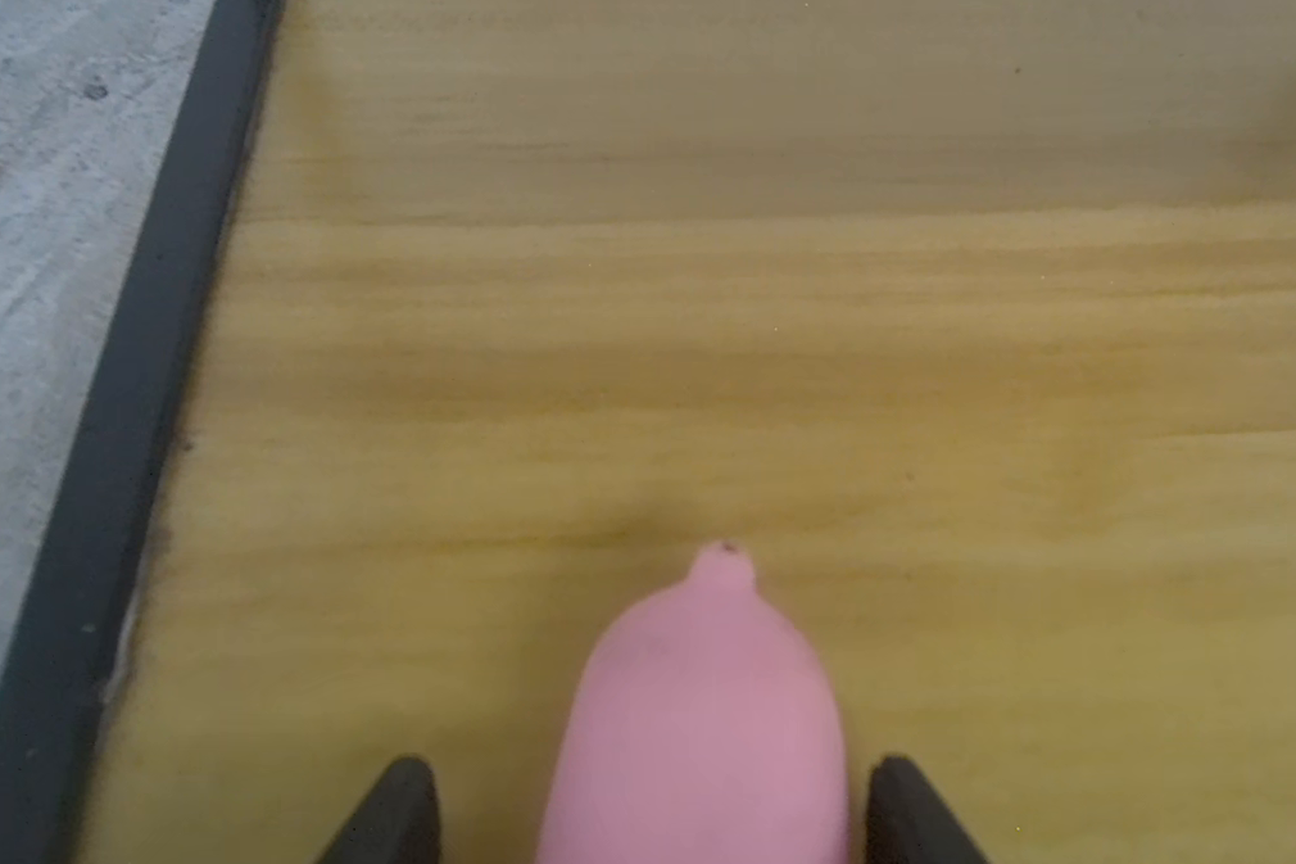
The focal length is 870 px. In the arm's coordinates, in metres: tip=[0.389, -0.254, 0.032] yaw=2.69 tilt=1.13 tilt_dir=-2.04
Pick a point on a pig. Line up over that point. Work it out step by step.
Pig: at (692, 801)
Where the gripper would land: (646, 808)
Gap right in the image ≈ 0.003 m
Gap up in the image ≈ -0.002 m
Image right, in the arm's axes = (cos(yaw), sin(yaw)) = (cos(2.69), sin(2.69)) = (-0.900, 0.436)
Image up, in the arm's axes = (-sin(yaw), cos(yaw)) = (-0.436, -0.900)
Move = gap right × image right + gap up × image up = 0.003 × (-0.900, 0.436) + (-0.002) × (-0.436, -0.900) = (-0.002, 0.003) m
New position = tip + move = (0.389, -0.254) + (-0.002, 0.003) = (0.387, -0.251) m
Length of the move = √((-0.002)² + 0.003²) = 0.004 m
Already lined up (within 0.02 m)? 0.004 < 0.02, so yes
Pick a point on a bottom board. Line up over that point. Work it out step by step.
Bottom board: at (906, 320)
Where the gripper would land: (646, 808)
Gap right in the image ≈ 0.043 m
Gap up in the image ≈ 0.069 m
Image right, in the arm's axes = (cos(yaw), sin(yaw)) = (cos(2.69), sin(2.69)) = (-0.900, 0.436)
Image up, in the arm's axes = (-sin(yaw), cos(yaw)) = (-0.436, -0.900)
Move = gap right × image right + gap up × image up = 0.043 × (-0.900, 0.436) + 0.069 × (-0.436, -0.900) = (-0.069, -0.043) m
New position = tip + move = (0.389, -0.254) + (-0.069, -0.043) = (0.320, -0.297) m
Length of the move = √((-0.069)² + (-0.043)²) = 0.081 m
Already lined up (within 0.02 m)? 0.081 ≥ 0.02, so no
